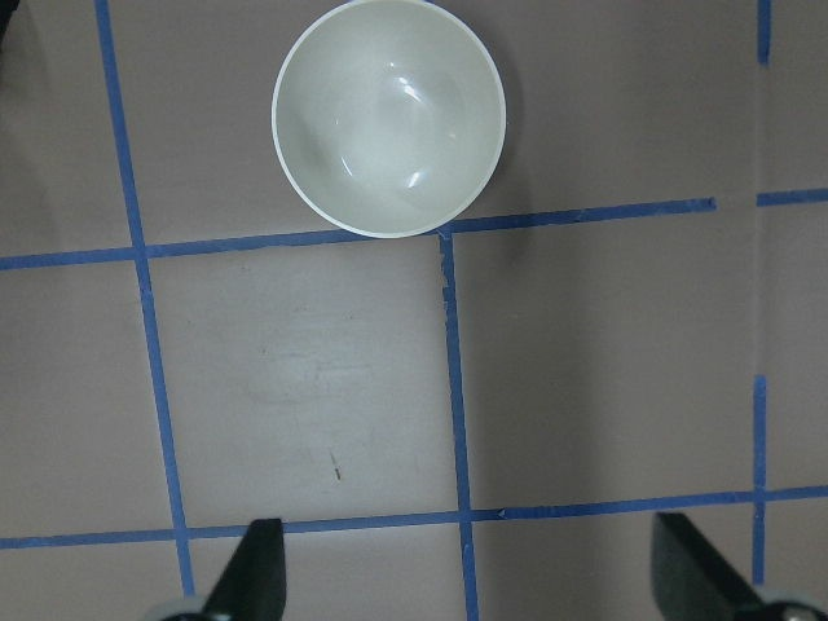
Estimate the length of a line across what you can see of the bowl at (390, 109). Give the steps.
Physical size ~ 15.0 cm
Opposite edges: (272, 119), (505, 119)
Size in the image = 505 - 272 = 233 px
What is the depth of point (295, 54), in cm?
38.2
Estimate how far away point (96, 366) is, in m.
0.49
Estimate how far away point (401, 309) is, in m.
0.47
